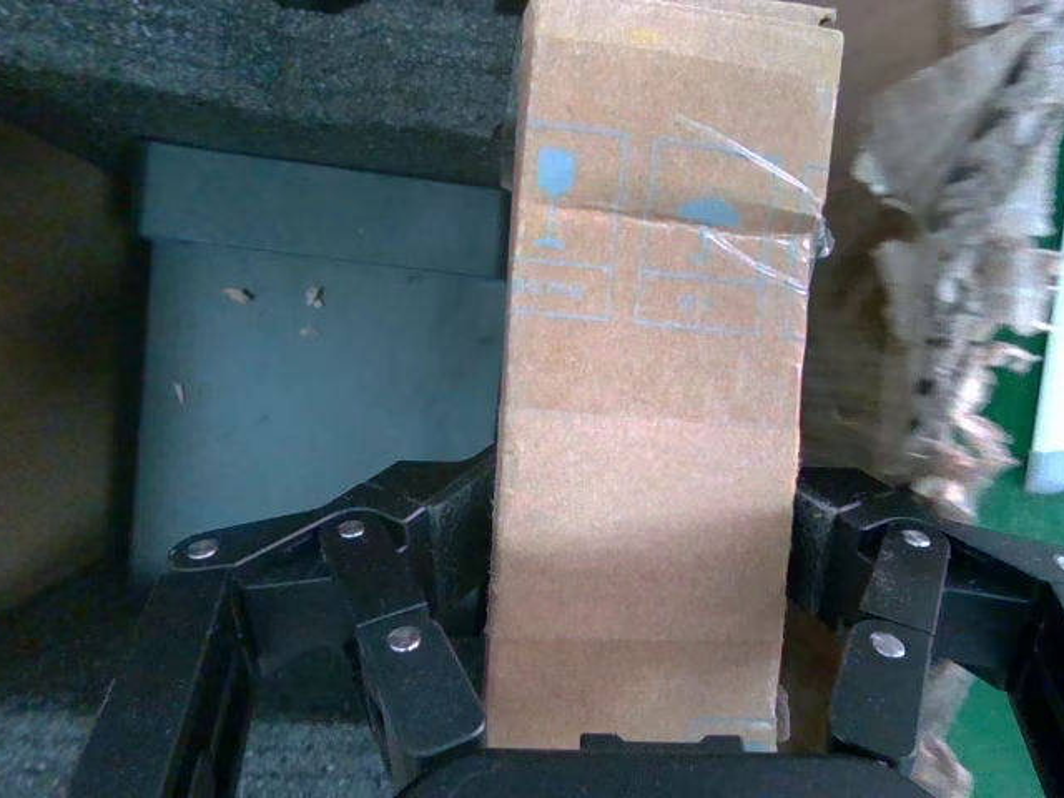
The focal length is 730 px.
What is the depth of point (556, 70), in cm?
11.5
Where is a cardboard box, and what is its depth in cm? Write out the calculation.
Location: (679, 92)
Endpoints: (505, 366), (799, 382)
Size in the image = √((799 - 505)² + (382 - 366)²) = 294 px
Real size ≈ 5.0 cm
Depth = focal length × real size / size in the image = 730 × 5.0 / 294 = 12.4 cm
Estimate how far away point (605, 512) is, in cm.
12.2
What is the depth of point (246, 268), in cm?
32.5
